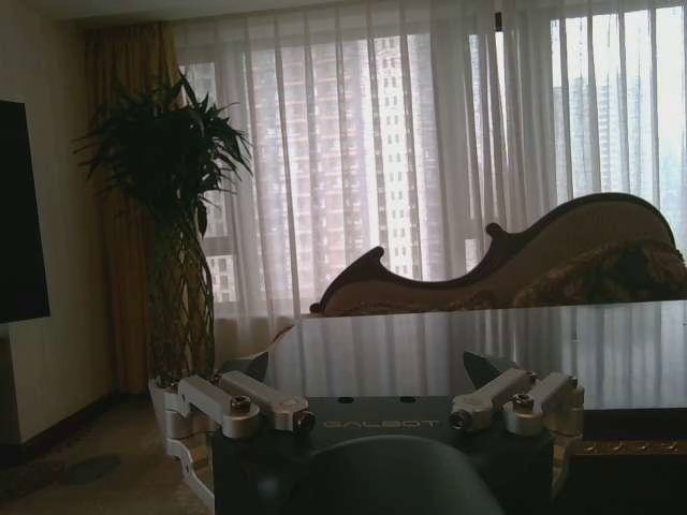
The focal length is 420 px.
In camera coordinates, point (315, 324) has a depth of 0.67 m.
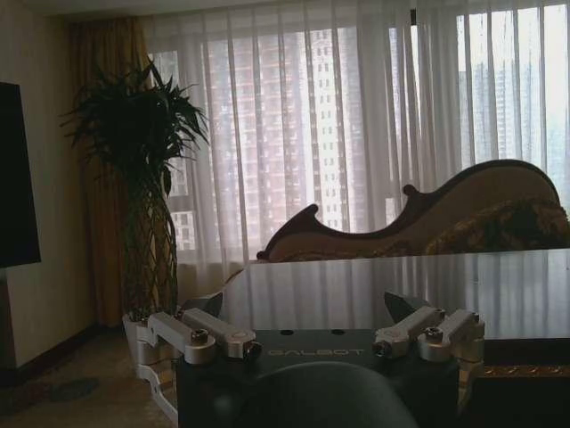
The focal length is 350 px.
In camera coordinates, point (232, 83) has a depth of 2.59 m.
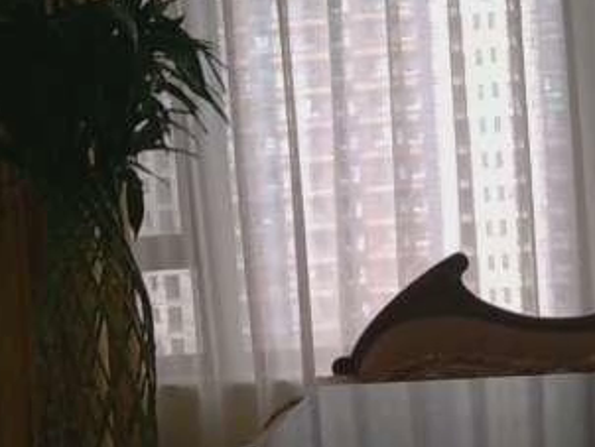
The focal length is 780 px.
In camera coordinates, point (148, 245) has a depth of 2.80 m.
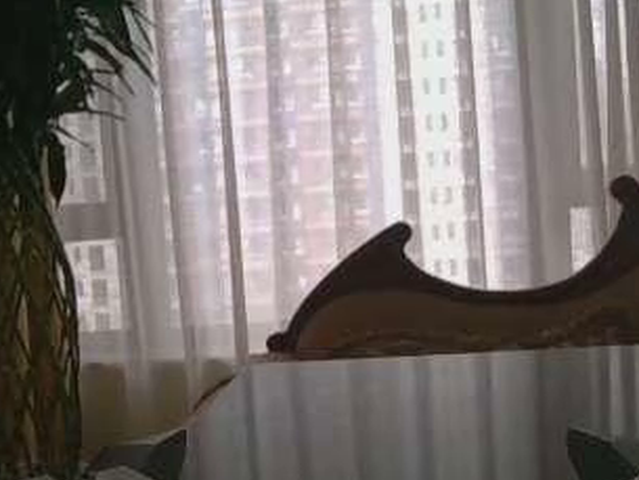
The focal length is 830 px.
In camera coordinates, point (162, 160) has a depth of 2.69 m.
